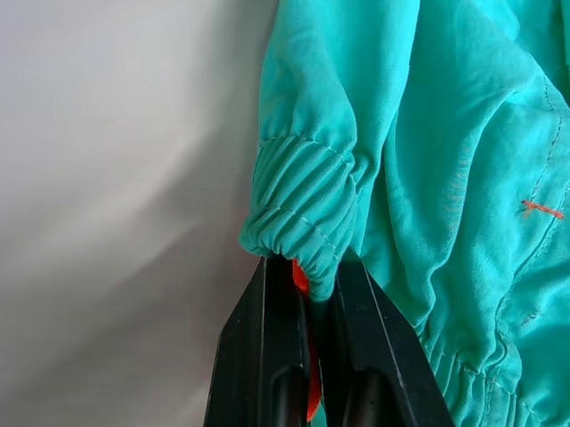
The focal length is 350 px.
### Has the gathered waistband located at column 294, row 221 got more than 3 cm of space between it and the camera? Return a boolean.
True

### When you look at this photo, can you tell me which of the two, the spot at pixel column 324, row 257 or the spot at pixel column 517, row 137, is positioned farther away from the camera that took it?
The spot at pixel column 517, row 137

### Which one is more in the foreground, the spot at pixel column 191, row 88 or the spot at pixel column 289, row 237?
The spot at pixel column 289, row 237

